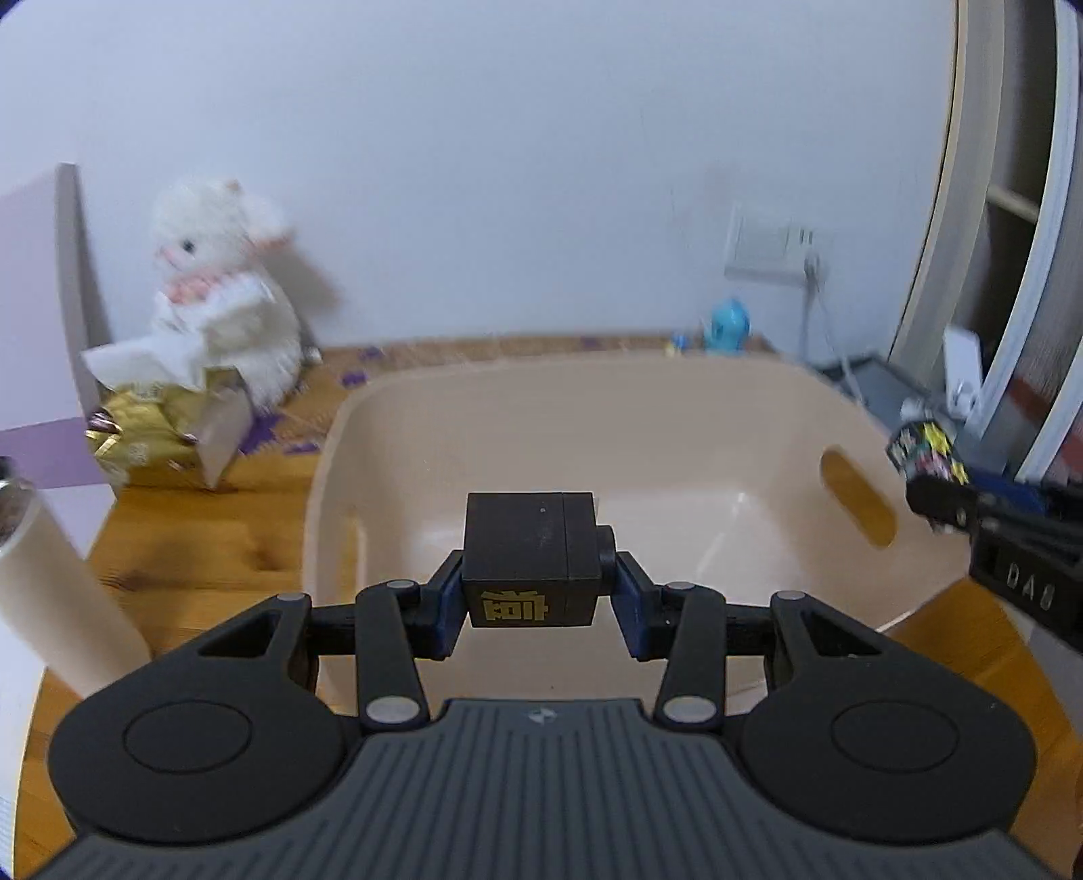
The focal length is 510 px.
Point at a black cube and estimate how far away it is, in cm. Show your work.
Location: (531, 558)
Edge pixels: (461, 560), (615, 560)
Size in pixels = 615 - 461 = 154 px
Actual size: about 4.2 cm
Distance = focal length * actual size / size in pixels = 510 * 4.2 / 154 = 13.9 cm
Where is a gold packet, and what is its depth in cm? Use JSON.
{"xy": [139, 432], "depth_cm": 31.8}
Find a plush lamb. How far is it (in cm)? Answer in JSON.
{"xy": [224, 298], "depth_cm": 35.9}
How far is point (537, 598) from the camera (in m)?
0.13
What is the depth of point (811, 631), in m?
0.09
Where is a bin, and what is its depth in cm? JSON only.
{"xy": [678, 432], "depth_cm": 33.1}
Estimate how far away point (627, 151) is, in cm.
47.4
